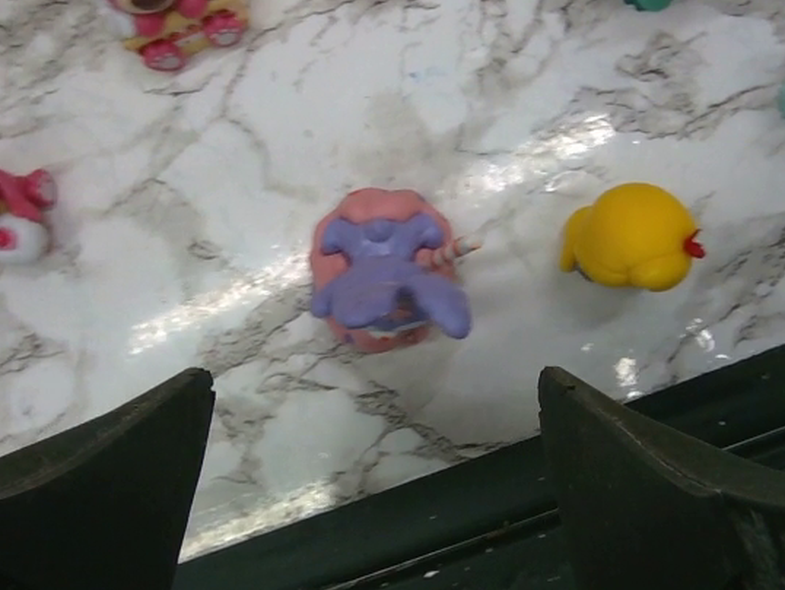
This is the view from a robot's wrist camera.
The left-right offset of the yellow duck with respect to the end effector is 80mm to the right.
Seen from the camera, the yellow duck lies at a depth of 180mm.
